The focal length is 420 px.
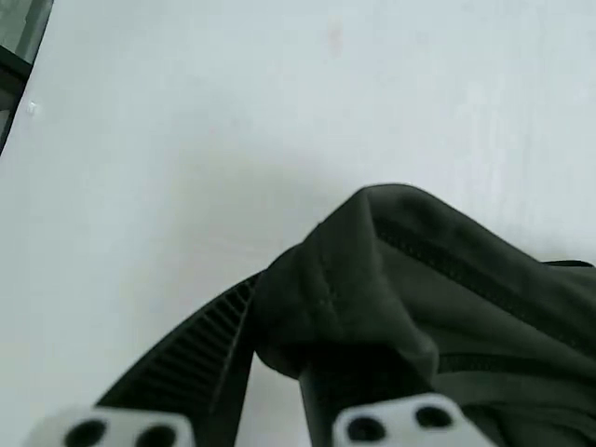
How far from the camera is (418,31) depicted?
0.26 m

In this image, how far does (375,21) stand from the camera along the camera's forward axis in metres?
0.27

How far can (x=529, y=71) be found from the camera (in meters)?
0.23

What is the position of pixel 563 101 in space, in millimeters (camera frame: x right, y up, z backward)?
(137, 63, -217)

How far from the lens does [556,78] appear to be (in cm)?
22.1

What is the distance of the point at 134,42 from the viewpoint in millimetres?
355

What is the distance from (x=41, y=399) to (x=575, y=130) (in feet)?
1.20

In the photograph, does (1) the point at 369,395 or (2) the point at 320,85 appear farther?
(2) the point at 320,85

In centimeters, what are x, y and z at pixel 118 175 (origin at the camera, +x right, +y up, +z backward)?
(-13.5, 3.6, -32.0)

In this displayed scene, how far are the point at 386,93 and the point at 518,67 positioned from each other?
72 millimetres

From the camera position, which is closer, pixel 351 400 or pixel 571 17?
pixel 351 400

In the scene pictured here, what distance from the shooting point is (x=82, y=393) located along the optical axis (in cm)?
28.0

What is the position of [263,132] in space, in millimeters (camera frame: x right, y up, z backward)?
(-23, 61, -282)

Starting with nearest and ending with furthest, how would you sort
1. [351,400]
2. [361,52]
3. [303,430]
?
1. [351,400]
2. [303,430]
3. [361,52]

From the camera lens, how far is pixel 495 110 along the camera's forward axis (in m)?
0.23

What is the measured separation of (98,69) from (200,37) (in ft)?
0.34

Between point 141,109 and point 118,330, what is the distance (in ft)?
0.55

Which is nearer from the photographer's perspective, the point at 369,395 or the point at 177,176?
the point at 369,395

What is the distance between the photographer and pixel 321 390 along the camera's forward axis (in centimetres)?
8.9

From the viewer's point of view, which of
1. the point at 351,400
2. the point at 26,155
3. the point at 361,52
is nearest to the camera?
the point at 351,400

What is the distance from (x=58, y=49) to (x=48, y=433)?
419mm

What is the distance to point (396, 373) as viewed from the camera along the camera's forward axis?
8.8cm

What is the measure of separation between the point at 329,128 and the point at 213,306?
0.582 ft
